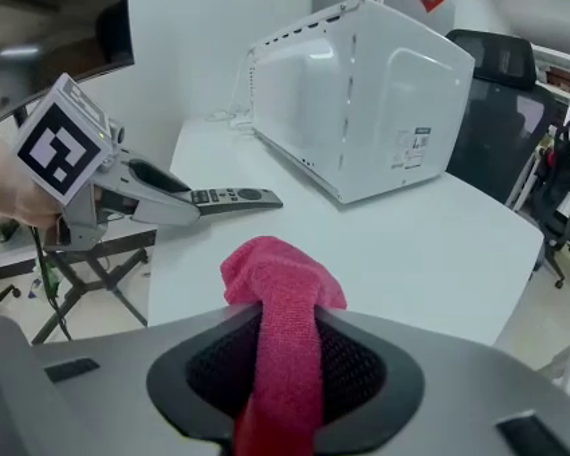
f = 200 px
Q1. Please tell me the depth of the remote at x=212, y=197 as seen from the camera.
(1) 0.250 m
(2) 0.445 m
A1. 1

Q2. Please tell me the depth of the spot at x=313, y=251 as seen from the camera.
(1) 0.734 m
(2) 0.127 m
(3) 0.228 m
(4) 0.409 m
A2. 3

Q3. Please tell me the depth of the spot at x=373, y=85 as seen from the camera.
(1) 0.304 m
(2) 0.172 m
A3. 2

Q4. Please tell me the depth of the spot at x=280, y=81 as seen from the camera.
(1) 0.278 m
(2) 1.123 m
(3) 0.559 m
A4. 1

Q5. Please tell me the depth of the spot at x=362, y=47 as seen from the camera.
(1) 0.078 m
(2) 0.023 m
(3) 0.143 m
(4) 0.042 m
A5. 3

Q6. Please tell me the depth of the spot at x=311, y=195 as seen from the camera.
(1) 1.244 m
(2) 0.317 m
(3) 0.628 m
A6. 2

